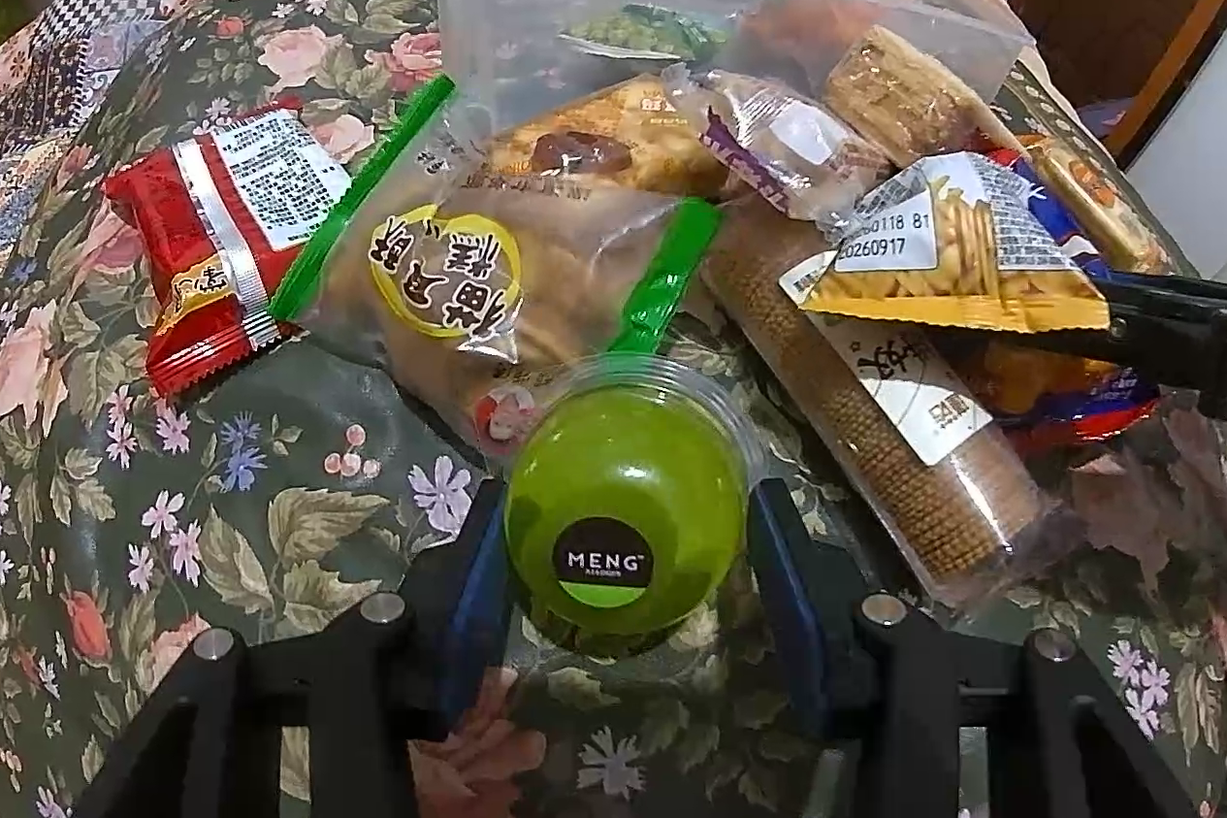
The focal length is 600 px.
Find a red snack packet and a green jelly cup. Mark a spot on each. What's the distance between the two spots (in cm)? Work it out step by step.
Red snack packet: pixel (219, 239), depth ≈ 14.3 cm
Green jelly cup: pixel (627, 527), depth ≈ 9.4 cm
Gap across the image ≈ 13.6 cm
Depth gap = 14.3 - 9.4 = 4.9 cm
Distance = sqrt(gap across the image^2 + depth gap^2) = sqrt(13.6^2 + 4.9^2) = 14.5 cm
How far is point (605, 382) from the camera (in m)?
0.113
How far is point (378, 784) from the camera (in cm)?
4.5
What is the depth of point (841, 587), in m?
0.079
